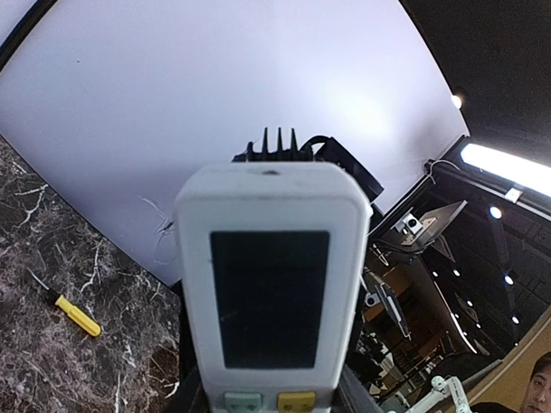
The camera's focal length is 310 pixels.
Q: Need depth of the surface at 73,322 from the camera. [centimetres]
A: 37.1cm
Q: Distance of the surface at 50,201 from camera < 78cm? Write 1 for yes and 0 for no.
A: 1
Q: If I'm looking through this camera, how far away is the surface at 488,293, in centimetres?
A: 423.8cm
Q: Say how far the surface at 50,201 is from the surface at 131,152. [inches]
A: 8.4in
